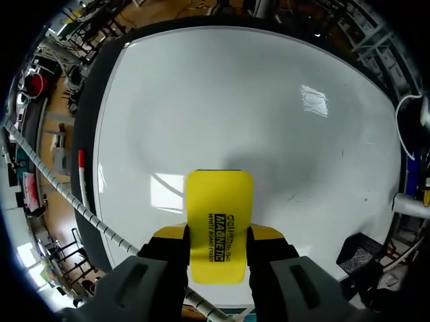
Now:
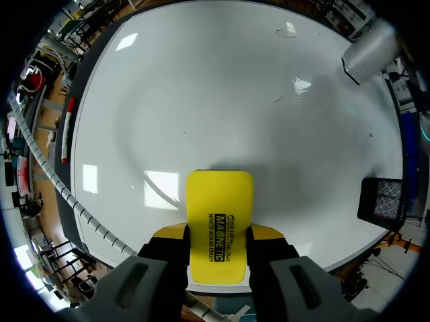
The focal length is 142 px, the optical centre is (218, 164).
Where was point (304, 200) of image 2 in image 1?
hidden
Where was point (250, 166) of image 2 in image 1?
hidden
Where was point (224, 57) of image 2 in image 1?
[249, 150]
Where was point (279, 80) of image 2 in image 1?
[296, 176]
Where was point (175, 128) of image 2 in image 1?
hidden
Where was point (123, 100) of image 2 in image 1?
[147, 186]
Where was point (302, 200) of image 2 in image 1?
hidden
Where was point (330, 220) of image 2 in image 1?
hidden
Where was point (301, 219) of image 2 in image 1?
hidden
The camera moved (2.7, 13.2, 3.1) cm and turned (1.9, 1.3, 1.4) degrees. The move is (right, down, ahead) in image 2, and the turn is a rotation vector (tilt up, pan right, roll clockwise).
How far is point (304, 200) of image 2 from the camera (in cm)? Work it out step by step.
In image 1: hidden, so can't triangulate
Depth by eye ≈ 14.6 cm
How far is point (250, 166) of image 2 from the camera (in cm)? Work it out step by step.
In image 1: hidden, so can't triangulate
Depth by eye ≈ 14.8 cm
